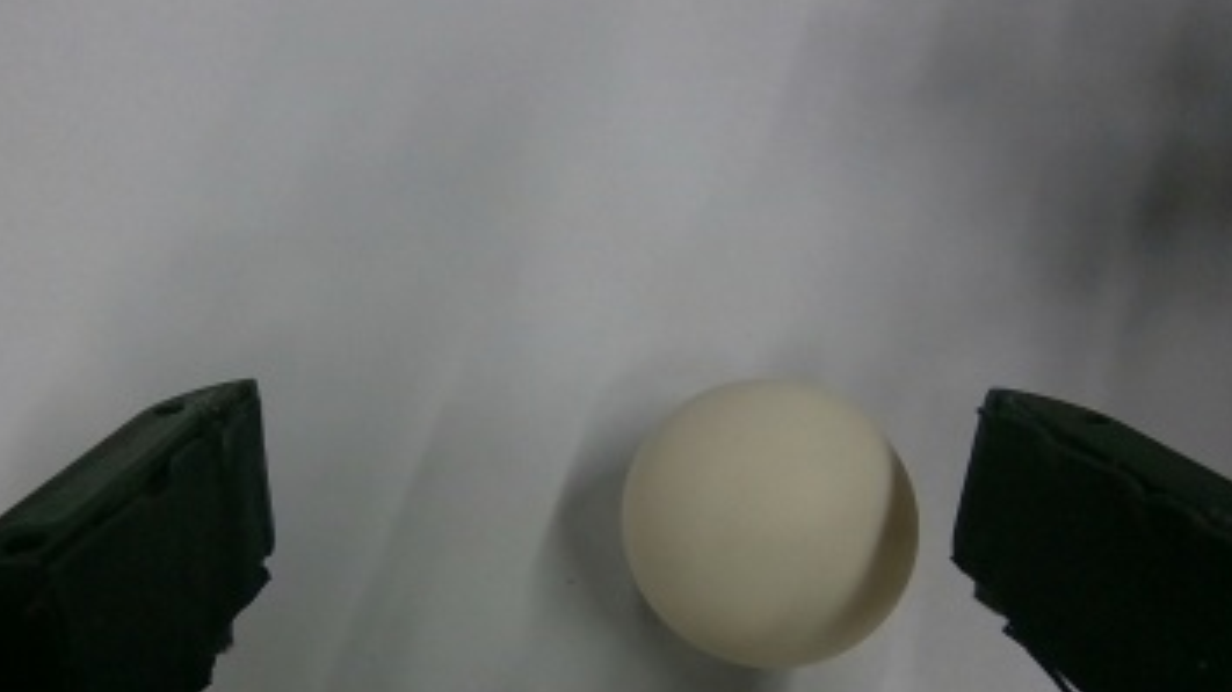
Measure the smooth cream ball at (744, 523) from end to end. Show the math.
Actual size ≈ 3.7 cm
Endpoints: (624, 523), (917, 523)
Size in the image = 917 − 624 = 293 px
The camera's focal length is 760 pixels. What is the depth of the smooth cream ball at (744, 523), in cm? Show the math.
Depth = focal length × actual size ÷ size in the image = 760 × 3.7 ÷ 293 = 9.6 cm
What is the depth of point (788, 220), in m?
0.14
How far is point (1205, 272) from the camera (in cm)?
14.5
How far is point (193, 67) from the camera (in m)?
0.15
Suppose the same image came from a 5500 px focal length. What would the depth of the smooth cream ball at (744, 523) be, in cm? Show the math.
Depth = focal length × actual size ÷ size in the image = 5500 × 3.7 ÷ 293 = 69.5 cm
